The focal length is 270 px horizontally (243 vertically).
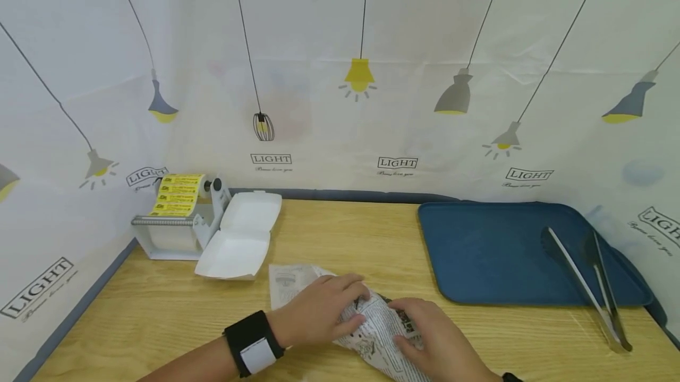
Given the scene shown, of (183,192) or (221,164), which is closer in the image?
(183,192)

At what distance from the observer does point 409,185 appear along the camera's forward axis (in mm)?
661

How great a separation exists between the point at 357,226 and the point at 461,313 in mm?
272

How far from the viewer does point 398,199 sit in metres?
0.68

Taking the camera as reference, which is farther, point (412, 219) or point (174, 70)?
point (412, 219)

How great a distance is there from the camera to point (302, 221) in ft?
2.06

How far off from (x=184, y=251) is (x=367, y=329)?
0.40 m

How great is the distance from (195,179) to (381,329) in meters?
0.48

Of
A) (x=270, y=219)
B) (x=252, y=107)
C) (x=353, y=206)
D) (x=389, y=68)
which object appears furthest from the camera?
(x=353, y=206)

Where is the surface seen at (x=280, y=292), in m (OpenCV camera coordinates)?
(-0.104, 0.197, 0.468)

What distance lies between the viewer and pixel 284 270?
0.52 meters

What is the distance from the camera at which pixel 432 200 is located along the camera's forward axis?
0.67m

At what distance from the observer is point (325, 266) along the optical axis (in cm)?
53.0

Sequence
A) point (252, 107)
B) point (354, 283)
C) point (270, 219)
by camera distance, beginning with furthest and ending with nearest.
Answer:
point (270, 219) → point (252, 107) → point (354, 283)

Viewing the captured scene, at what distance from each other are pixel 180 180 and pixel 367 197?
43.2cm

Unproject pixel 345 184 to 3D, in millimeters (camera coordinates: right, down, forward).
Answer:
(16, -19, 679)

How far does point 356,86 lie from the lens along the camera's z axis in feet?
1.61

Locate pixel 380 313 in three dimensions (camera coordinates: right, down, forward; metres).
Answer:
(0.064, 0.212, 0.417)

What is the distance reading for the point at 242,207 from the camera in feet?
2.04

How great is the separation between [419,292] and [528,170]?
37.7cm

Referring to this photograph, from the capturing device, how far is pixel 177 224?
1.654 ft

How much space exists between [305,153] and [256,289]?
0.33 metres

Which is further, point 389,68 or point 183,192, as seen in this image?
point 183,192
